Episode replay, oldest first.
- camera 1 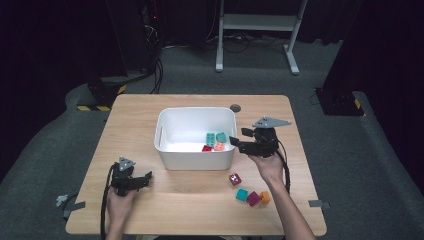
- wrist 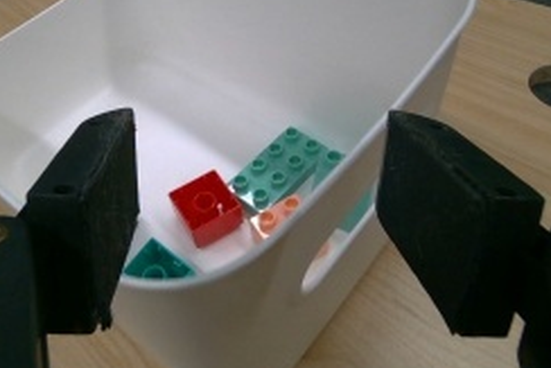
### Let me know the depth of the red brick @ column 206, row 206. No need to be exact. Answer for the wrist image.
around 11 inches

